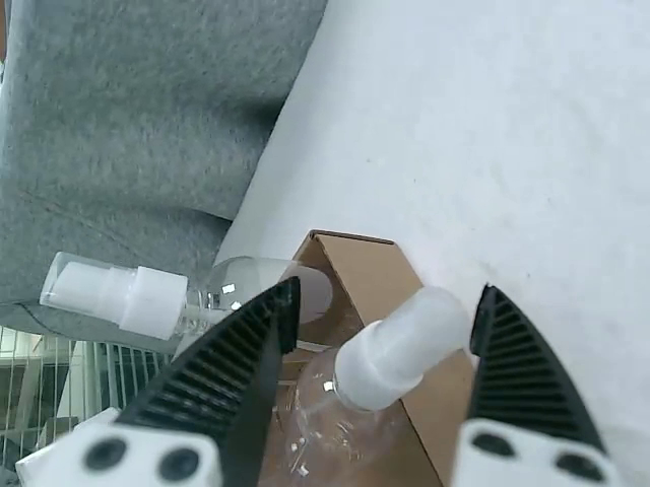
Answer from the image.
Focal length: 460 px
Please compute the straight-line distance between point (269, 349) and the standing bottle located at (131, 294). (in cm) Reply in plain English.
The direct distance between point (269, 349) and the standing bottle located at (131, 294) works out to 6.7 centimeters.

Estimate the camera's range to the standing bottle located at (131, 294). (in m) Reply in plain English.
Seen from the camera, the standing bottle located at (131, 294) lies at a depth of 0.156 meters.

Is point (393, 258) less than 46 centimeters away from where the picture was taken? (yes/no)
yes

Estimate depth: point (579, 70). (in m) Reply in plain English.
Point (579, 70) appears at a camera distance of 0.169 meters.

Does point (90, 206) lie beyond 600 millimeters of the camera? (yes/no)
no

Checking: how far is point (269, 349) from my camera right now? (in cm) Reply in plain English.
Measured from the camera, point (269, 349) is 11.6 centimeters away.

